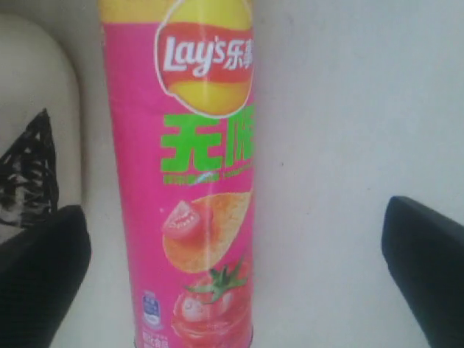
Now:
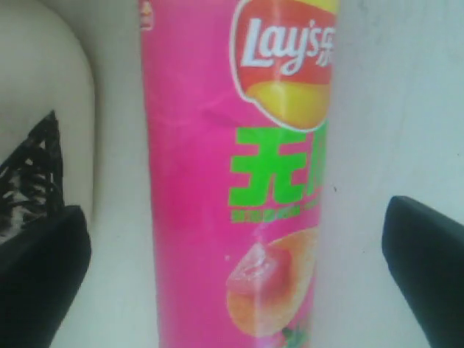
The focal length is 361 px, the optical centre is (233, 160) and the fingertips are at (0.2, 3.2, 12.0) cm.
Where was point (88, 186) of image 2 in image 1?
[77, 171]
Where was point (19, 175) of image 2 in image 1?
[20, 161]
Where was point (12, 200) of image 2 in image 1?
[15, 182]
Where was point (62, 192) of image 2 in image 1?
[56, 176]
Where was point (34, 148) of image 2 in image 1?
[31, 139]
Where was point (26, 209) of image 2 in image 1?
[27, 189]
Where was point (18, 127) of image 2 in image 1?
[17, 121]
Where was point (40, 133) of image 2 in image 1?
[35, 126]
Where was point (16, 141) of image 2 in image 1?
[16, 134]
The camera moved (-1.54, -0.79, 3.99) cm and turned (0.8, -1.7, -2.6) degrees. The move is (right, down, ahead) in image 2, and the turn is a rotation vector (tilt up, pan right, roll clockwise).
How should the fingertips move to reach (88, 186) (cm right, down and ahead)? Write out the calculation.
Same point in image 1: (77, 171)
Lens distortion: small
With the camera's turn undone = (77, 171) rotated by (-0.8, 1.7, 2.6) degrees = (89, 169)
Disparity in y = 169 − 186 = -17 px
Pixels from centre = 169 − 160 = 9 px
Depth = (focal length × move down − pixels from centre × move ahead) ÷ disparity = (361 × (-0.79) − 9 × 3.99) ÷ (-17) = (-285.19 − 35.91) ÷ (-17) = -321.1 ÷ (-17) = 18.9 cm
Right of the camera = (x − centre x) × depth ÷ focal length = (88 − 233) × 18.9 ÷ 361 = -7.6 cm
Down from the camera = (y − centre y) × depth ÷ focal length = (186 − 160) × 18.9 ÷ 361 = 1.4 cm
From the fingertips = (right, down, depth) − fingertips = (-7.6, 1.4, 18.9) − (0.2, 3.2, 12.0) = (-7.8, -1.8, 6.9) cm
Would closing now pinch that exact spot? no
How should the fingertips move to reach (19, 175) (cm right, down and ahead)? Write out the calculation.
Same point in image 1: (20, 161)
Lens distortion: small
With the camera's turn undone = (20, 161) rotated by (-0.8, 1.7, 2.6) degrees = (34, 157)
Disparity in y = 157 − 175 = -18 px
Pixels from centre = 157 − 160 = -3 px
Depth = (focal length × move down − pixels from centre × move ahead) ÷ disparity = (361 × (-0.79) − (-3) × 3.99) ÷ (-18) = (-285.19 − (-11.97)) ÷ (-18) = -273.22 ÷ (-18) = 15.2 cm
Right of the camera = (x − centre x) × depth ÷ focal length = (19 − 233) × 15.2 ÷ 361 = -9.0 cm
Down from the camera = (y − centre y) × depth ÷ focal length = (175 − 160) × 15.2 ÷ 361 = 0.6 cm
From the fingertips = (right, down, depth) − fingertips = (-9.0, 0.6, 15.2) − (0.2, 3.2, 12.0) = (-9.2, -2.6, 3.2) cm
Would closing now pinch that exact spot? no
